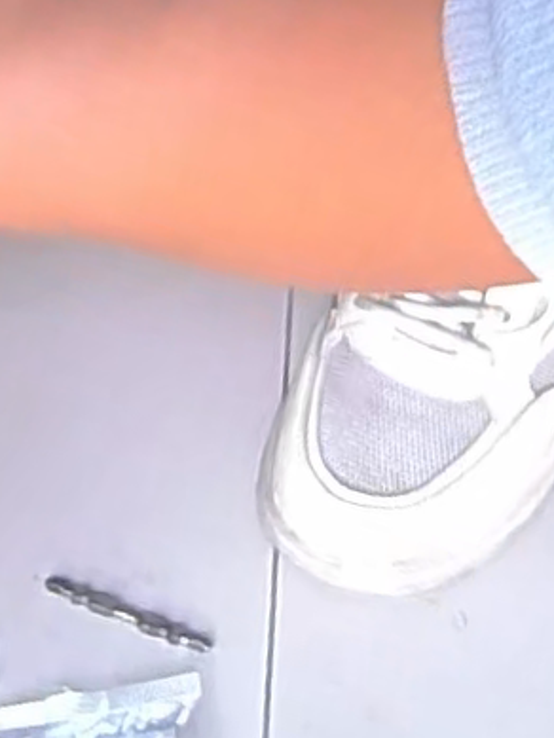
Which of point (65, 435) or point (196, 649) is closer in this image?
point (196, 649)

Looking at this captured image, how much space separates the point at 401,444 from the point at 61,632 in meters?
0.135

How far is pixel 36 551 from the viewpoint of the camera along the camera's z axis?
423 mm

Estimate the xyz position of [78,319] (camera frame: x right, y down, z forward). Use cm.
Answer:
(-7.9, -2.0, 46.7)

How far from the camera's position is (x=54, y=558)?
42.1cm

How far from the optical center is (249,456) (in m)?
0.439

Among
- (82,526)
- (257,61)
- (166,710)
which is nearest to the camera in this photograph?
(257,61)

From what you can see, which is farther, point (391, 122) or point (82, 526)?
point (82, 526)

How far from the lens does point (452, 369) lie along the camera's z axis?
1.276ft

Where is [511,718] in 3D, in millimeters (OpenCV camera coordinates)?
(81, 121, 398)

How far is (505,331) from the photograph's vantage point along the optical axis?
39.1 centimetres

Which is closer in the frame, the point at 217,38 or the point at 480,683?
the point at 217,38

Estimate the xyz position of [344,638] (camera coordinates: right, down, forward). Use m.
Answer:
(0.024, 0.095, 0.410)

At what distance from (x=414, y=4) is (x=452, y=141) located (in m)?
0.028

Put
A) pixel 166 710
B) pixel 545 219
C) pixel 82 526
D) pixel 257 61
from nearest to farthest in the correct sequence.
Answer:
pixel 545 219 → pixel 257 61 → pixel 166 710 → pixel 82 526

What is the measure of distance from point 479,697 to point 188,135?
24.7 centimetres

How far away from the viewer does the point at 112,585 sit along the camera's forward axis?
416 mm

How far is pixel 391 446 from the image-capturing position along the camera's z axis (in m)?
0.388

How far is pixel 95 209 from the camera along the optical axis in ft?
0.815

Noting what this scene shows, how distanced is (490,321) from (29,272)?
0.631ft

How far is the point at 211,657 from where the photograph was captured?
1.327ft

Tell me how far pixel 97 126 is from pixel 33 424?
0.220 meters

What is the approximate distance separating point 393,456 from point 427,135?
0.630ft
